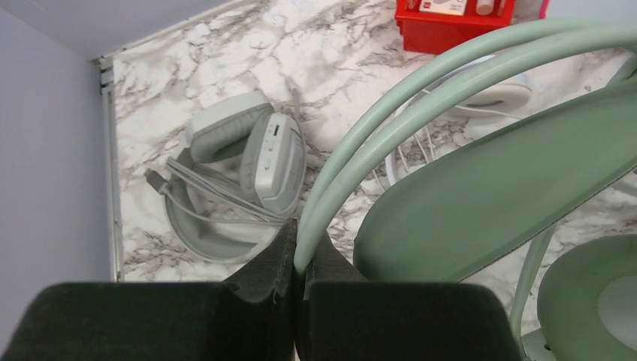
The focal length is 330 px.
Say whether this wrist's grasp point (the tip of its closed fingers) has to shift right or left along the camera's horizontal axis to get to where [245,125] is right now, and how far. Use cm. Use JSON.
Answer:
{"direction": "left", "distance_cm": 7.8}

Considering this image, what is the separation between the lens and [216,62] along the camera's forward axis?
504 mm

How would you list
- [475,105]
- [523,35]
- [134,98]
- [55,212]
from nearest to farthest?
[523,35], [475,105], [55,212], [134,98]

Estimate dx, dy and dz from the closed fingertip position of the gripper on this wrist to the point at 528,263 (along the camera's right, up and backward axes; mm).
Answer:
(132, -29, -44)

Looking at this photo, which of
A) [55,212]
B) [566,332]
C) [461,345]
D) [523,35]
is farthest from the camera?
[55,212]

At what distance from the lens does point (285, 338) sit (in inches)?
2.53

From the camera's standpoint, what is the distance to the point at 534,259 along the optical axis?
191mm

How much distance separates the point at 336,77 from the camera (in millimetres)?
450

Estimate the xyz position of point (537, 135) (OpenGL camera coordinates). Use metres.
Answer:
(0.067, 0.015, -0.100)

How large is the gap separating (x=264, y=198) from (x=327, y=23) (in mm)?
285

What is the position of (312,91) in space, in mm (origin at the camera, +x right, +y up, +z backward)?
(-12, 130, -455)

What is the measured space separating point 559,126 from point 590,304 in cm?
12.5

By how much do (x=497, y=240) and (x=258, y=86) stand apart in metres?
0.442

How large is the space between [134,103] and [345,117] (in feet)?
1.158

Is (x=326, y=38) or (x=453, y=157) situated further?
(x=326, y=38)

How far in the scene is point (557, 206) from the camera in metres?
0.088

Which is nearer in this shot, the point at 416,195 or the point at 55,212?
the point at 416,195

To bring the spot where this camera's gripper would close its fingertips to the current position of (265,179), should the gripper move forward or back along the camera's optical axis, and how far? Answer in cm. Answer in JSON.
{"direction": "forward", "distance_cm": 19.0}

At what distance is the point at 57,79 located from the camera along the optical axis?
20.23 inches

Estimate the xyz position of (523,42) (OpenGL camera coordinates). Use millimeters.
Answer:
(58, 41, -92)

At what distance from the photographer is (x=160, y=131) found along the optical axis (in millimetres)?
503

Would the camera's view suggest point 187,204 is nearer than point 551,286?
No

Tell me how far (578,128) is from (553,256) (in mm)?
324

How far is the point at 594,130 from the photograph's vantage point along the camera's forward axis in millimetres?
93

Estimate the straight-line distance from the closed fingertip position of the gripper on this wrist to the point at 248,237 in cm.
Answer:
30.5

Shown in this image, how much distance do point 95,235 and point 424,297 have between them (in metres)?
0.602

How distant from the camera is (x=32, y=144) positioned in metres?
0.451
